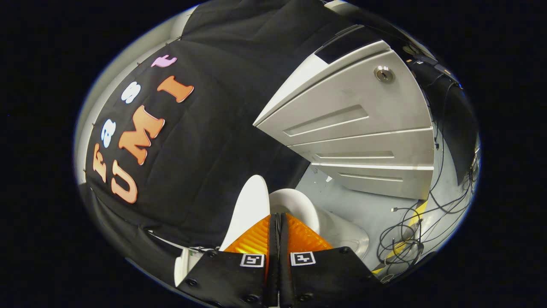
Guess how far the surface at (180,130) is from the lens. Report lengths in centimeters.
Around 80.6 centimeters.
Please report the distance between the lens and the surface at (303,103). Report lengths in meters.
Around 0.220 meters.
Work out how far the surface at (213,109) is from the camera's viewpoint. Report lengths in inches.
Around 34.8 inches.
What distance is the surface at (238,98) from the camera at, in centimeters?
Around 94.2 centimeters.
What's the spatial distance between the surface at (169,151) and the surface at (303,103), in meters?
Around 1.004 meters.
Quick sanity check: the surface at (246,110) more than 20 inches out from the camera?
Yes.
